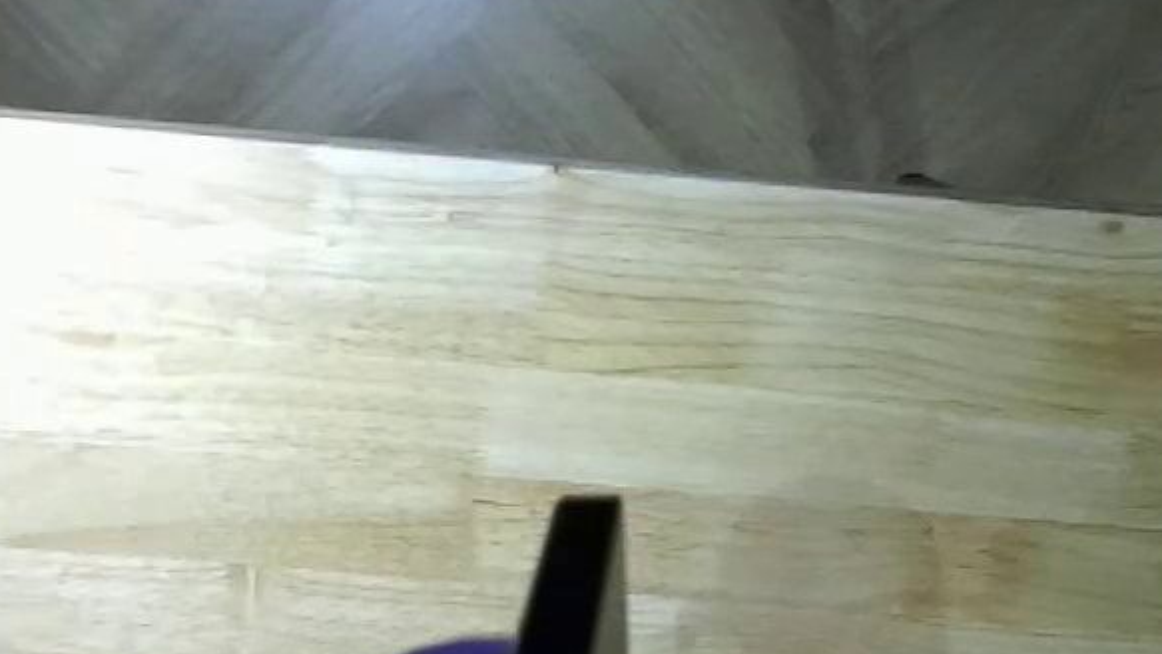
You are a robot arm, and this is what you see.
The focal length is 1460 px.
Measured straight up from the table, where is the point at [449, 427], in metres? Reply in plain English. Measured up from the table, the point at [449, 427] is at 0.000 m.
